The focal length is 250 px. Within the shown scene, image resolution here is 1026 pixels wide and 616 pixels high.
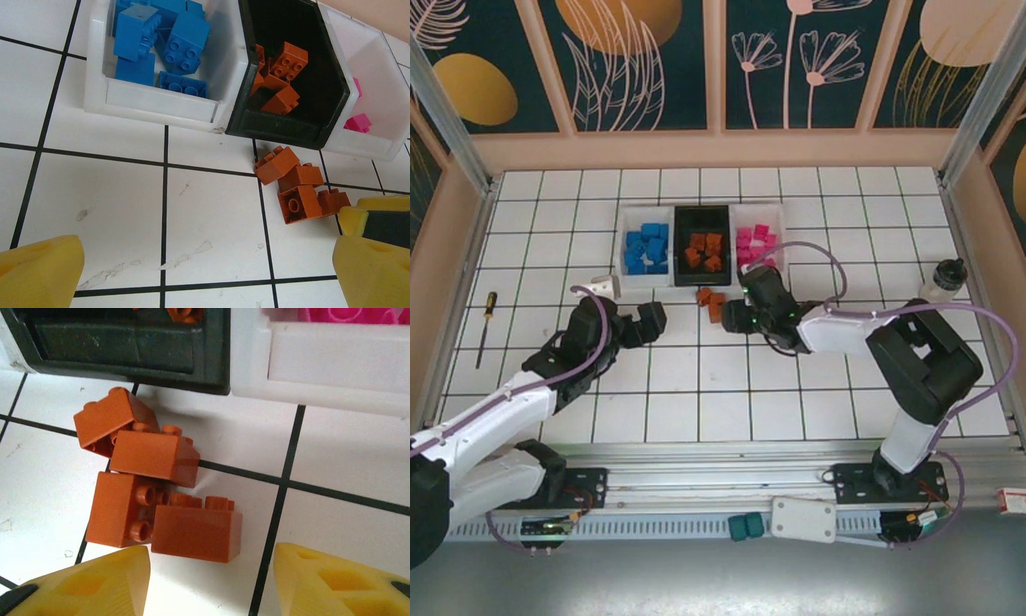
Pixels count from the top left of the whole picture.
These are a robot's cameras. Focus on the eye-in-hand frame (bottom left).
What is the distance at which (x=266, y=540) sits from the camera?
0.390 ft

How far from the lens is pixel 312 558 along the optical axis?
2.97 inches

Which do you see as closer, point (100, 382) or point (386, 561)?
point (386, 561)

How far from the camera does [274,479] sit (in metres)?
0.124

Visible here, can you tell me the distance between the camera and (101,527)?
10.9 centimetres

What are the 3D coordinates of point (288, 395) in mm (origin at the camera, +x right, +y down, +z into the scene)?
(33, -27, 99)

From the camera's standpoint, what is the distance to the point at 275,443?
5.01 inches

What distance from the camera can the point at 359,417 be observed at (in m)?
0.119

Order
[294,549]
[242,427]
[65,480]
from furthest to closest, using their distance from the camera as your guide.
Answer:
[65,480]
[242,427]
[294,549]

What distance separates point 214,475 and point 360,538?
7.1 cm

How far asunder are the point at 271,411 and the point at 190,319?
64 mm

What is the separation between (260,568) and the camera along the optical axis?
0.385ft

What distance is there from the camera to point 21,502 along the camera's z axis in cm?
16.5

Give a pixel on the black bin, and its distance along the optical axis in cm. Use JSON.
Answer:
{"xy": [121, 347], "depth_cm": 11.7}

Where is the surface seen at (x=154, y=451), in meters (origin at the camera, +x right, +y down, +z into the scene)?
(-0.022, -0.006, 0.110)

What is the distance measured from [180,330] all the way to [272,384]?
0.140ft

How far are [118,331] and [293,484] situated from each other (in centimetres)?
10.7

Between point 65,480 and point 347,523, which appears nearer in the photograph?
point 347,523
